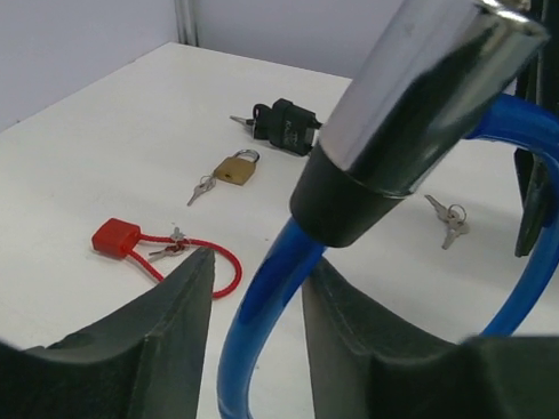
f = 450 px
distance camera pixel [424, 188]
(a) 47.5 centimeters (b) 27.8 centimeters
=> a
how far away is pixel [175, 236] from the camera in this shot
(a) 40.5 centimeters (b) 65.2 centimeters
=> a
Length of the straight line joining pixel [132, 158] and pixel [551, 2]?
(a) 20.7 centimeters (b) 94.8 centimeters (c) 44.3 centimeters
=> c
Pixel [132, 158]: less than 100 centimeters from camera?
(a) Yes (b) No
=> a
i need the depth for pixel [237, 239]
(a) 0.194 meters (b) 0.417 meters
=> b
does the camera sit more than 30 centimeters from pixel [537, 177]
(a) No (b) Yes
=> a
